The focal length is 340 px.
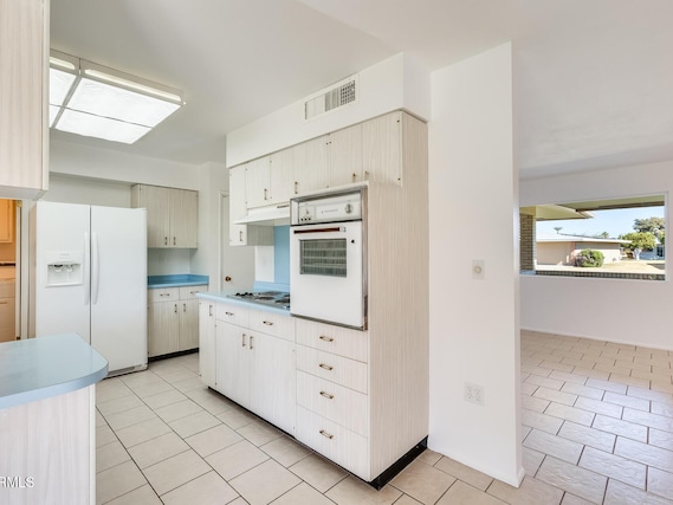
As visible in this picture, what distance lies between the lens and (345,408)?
2.01 meters

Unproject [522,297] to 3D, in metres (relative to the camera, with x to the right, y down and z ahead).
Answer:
(3.21, 0.78, 5.99)

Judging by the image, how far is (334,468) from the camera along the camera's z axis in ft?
7.02

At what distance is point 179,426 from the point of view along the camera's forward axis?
2.65 m

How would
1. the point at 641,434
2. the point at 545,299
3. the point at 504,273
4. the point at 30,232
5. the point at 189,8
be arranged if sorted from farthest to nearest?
the point at 545,299 > the point at 30,232 > the point at 641,434 > the point at 504,273 > the point at 189,8

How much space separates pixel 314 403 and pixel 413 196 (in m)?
1.50

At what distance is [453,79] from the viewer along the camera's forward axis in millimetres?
2300

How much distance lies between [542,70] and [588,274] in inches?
163

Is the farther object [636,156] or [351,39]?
[636,156]

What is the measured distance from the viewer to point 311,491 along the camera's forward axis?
1.93 meters

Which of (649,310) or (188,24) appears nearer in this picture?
(188,24)

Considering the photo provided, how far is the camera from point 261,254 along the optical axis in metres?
3.79

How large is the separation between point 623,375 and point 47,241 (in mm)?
6056

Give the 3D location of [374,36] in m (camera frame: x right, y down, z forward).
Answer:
(0.22, -1.27, 2.01)

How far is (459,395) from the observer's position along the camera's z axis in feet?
7.40

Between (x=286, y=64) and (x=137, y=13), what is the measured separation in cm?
89

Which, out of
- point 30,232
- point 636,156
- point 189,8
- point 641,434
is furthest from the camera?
point 636,156

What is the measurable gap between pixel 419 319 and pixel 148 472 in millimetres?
1959

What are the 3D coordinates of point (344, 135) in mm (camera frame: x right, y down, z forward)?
(59, -865, 2526)

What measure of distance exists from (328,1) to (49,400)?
2076mm

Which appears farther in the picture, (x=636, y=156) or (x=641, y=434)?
(x=636, y=156)

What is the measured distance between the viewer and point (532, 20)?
6.16 feet

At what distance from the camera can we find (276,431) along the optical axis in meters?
2.59
